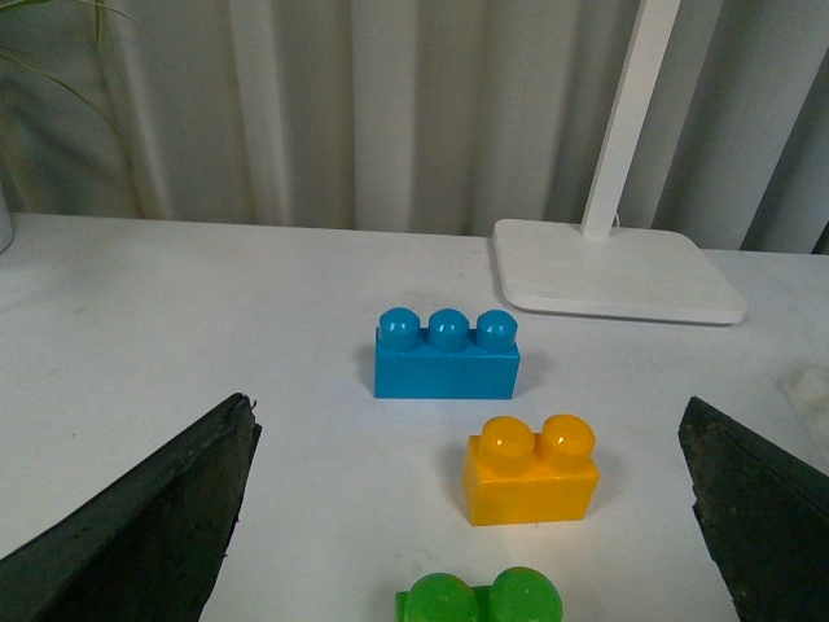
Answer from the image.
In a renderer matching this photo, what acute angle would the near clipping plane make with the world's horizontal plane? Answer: ~57°.
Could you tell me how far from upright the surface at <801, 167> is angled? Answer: ~4°.
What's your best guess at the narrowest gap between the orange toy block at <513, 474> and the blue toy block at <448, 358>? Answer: ~7 cm.
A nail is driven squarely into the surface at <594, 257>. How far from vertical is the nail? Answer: ~1°.
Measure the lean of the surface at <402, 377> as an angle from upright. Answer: ~3°.
